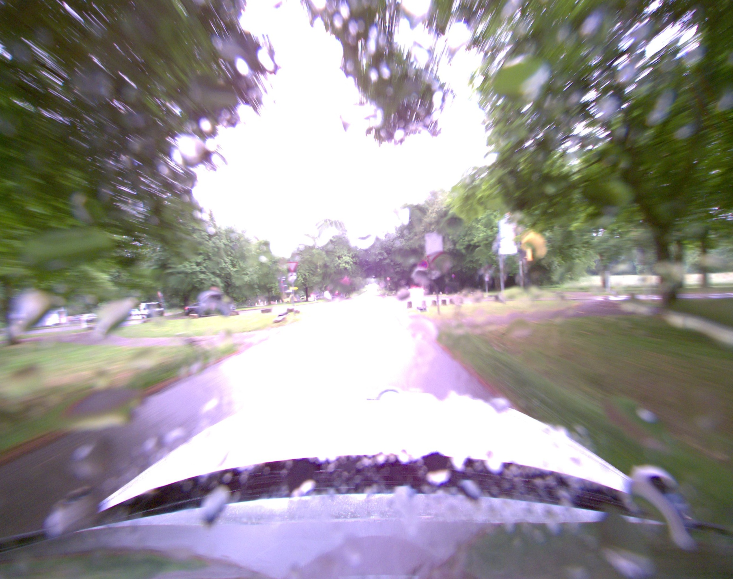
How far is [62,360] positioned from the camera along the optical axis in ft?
32.9

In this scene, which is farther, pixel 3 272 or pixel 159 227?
pixel 3 272

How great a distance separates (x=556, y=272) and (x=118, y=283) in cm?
5566

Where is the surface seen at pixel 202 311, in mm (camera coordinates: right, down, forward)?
(-17751, 2395, 28713)

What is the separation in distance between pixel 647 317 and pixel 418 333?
7.74m

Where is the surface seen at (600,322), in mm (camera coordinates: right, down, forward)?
(7472, 1115, 8968)

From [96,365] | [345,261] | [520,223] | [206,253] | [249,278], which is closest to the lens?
[206,253]

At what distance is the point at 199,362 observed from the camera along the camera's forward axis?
6.36 m

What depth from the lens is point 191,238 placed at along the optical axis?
6.42 meters

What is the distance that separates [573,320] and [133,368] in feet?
46.3

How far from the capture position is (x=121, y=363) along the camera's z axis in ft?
28.1

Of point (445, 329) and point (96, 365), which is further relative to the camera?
point (96, 365)

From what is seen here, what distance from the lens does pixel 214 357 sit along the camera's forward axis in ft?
22.6

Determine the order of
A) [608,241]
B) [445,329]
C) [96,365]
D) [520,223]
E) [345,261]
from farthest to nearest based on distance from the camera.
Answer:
[345,261]
[608,241]
[520,223]
[96,365]
[445,329]

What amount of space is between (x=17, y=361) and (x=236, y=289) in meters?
32.8

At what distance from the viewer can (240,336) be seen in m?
11.5

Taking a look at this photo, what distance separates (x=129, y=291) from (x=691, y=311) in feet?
60.6

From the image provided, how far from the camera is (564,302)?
52.1 ft

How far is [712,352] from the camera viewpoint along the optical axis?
5198 mm

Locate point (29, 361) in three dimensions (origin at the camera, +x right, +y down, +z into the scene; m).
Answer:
(-12.80, 2.72, 10.25)

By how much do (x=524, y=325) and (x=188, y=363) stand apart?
1010cm

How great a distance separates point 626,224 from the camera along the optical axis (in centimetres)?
1565

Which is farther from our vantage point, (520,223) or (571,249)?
(571,249)
